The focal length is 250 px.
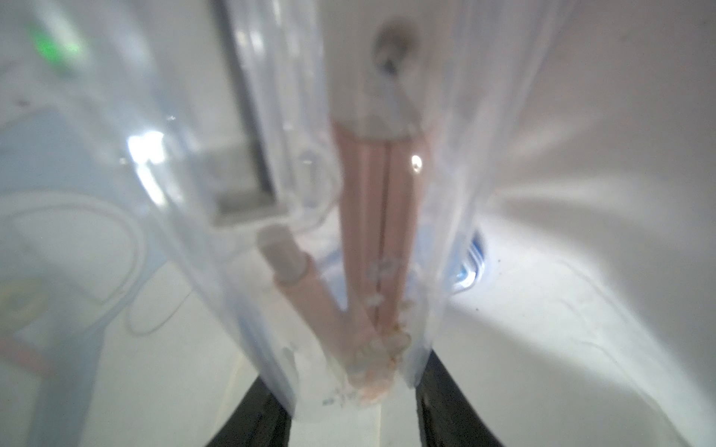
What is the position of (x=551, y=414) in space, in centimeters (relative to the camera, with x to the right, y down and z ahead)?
(11.7, 10.8, 14.8)

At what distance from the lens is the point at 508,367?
16.0cm

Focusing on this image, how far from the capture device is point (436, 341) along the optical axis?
0.197 m

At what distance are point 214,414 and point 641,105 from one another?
0.332 m

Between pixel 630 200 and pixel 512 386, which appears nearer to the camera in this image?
pixel 630 200

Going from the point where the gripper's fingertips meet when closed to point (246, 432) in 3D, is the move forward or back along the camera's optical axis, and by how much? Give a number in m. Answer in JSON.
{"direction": "back", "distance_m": 0.032}

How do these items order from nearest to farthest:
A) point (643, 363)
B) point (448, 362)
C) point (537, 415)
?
point (643, 363), point (537, 415), point (448, 362)

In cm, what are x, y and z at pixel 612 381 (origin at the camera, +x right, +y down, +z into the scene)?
(12.6, 7.4, 12.2)

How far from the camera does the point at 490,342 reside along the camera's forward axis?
6.47 inches

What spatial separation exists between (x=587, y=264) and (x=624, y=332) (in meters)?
0.032

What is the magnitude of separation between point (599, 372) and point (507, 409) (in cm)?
6.8

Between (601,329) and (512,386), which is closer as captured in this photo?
(601,329)

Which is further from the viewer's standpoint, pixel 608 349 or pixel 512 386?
pixel 512 386

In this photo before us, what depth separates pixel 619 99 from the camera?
0.095 m

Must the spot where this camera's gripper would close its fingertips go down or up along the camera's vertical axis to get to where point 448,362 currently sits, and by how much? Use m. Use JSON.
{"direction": "down", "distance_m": 0.053}

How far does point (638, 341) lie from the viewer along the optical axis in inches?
4.39

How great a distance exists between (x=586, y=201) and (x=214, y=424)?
30.7cm

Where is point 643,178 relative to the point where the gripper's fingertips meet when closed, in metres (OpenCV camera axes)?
(0.112, -0.066, 0.002)

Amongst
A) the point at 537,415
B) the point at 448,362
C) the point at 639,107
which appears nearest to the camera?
the point at 639,107

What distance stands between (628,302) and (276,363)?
15.1cm

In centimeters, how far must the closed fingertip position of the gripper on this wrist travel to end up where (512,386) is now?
13.1

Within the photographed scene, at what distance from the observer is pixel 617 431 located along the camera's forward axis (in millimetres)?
126

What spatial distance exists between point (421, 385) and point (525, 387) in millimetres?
120

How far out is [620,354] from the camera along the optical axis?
117mm

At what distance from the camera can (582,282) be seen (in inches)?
4.73

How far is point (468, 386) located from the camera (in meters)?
0.187

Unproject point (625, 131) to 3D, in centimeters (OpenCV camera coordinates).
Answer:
(10.5, -3.2, 9.7)
